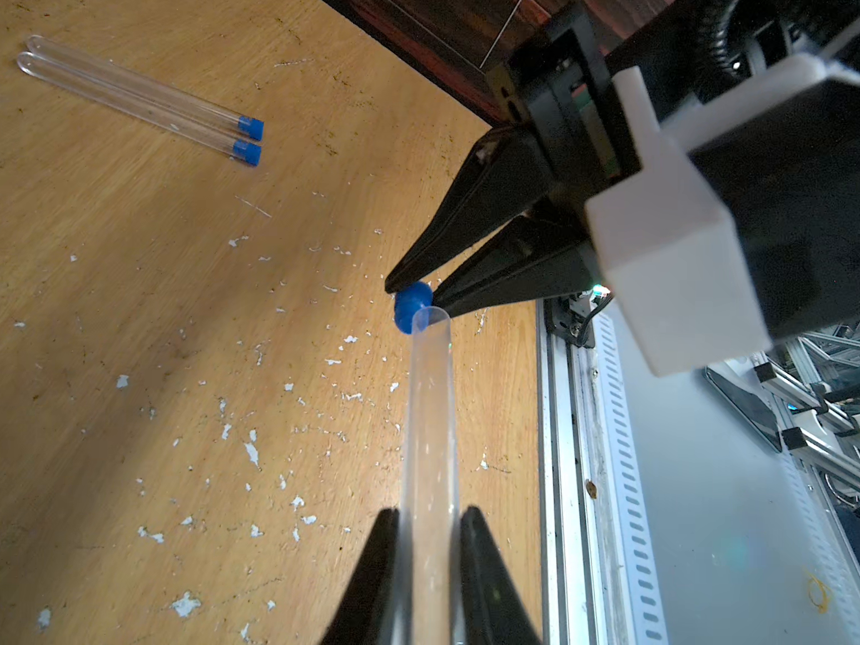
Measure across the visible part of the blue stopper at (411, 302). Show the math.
Real span ≈ 2.2 cm
Opposite edges: (396, 324), (425, 283)
Span in the image = sqrt((425 - 396)^2 + (324 - 283)^2) = 50 px
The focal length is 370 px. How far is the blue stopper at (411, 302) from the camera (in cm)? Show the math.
Distance = focal length * real span / span in the image = 370 * 2.2 / 50 = 16.3 cm
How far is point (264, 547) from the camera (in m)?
0.212
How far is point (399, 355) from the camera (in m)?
0.319
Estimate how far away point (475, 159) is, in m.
0.159
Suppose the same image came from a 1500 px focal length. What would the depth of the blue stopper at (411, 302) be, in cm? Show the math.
Distance = focal length * real span / span in the image = 1500 * 2.2 / 50 = 66.0 cm
